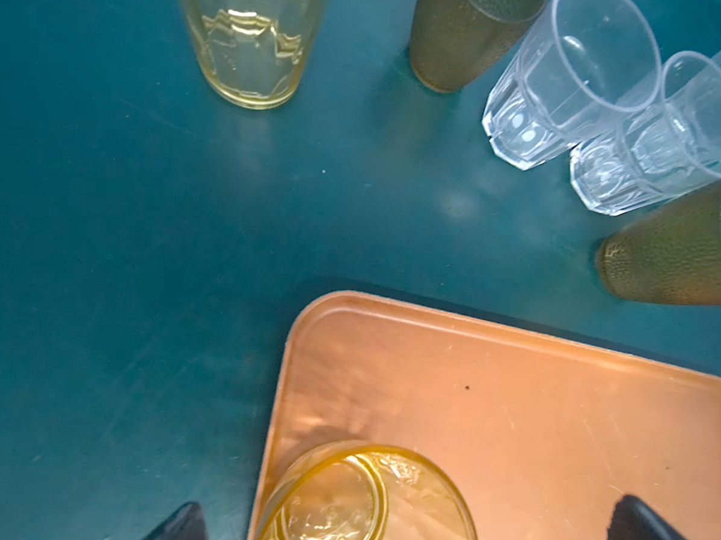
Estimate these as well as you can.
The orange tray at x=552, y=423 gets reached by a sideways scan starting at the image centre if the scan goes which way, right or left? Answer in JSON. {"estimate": "right"}
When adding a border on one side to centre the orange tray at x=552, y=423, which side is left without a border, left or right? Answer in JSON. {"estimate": "left"}
